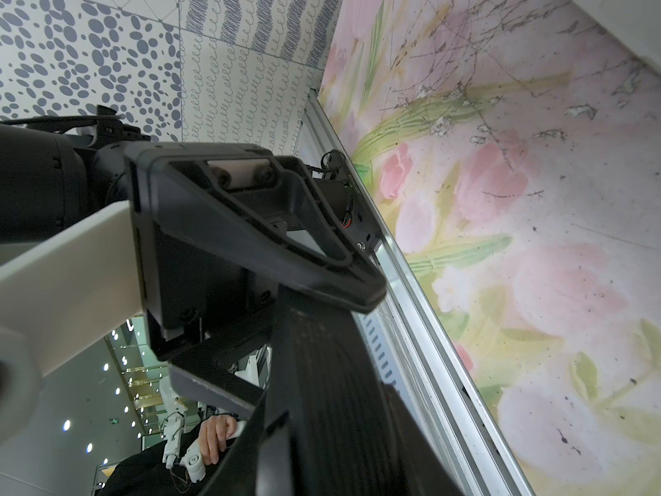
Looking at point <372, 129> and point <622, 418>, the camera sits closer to point <622, 418>.
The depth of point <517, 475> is 21.7 centimetres.
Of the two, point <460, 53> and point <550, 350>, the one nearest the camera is point <550, 350>.
